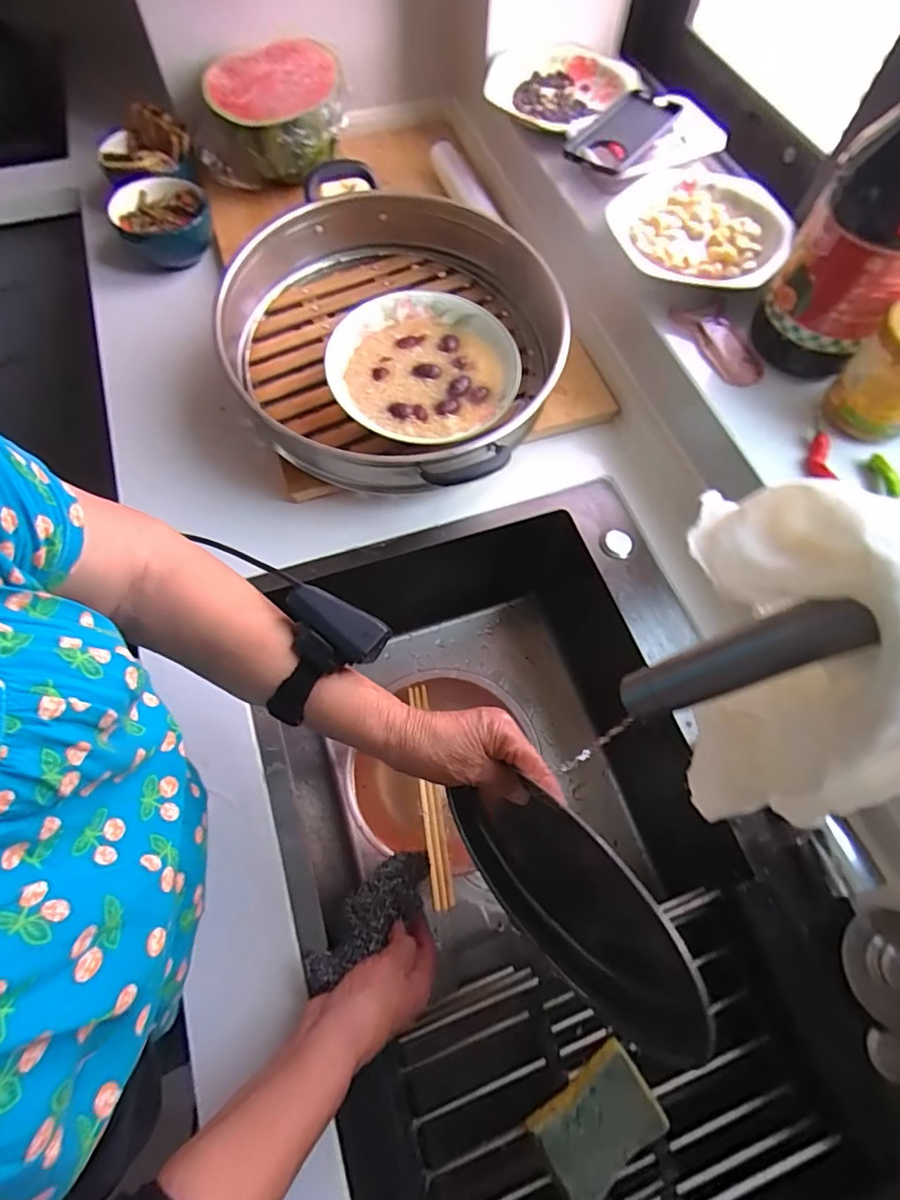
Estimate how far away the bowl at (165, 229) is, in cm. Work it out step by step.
Opposite edges: (109, 221), (211, 221)
True size ≈ 13.5 cm
Size in the image = 211 - 109 = 102 px
Focal length ≈ 560 px
Depth = focal length · true size / size in the image = 560 · 13.5 / 102 = 74.1 cm
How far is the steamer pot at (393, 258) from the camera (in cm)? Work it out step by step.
Opposite edges: (215, 336), (571, 336)
True size ≈ 40.0 cm
Size in the image = 571 - 215 = 356 px
Depth = focal length · true size / size in the image = 560 · 40.0 / 356 = 62.9 cm
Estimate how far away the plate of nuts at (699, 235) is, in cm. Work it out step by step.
Opposite edges: (607, 206), (791, 248)
True size ≈ 21.0 cm
Size in the image = √((791 - 607)² + (248 - 206)²) = 189 px
Depth = focal length · true size / size in the image = 560 · 21.0 / 189 = 62.2 cm
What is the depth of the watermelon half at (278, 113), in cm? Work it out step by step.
Opposite edges: (276, 39), (276, 185)
True size ≈ 19.6 cm
Size in the image = 185 - 39 = 146 px
Depth = focal length · true size / size in the image = 560 · 19.6 / 146 = 75.2 cm
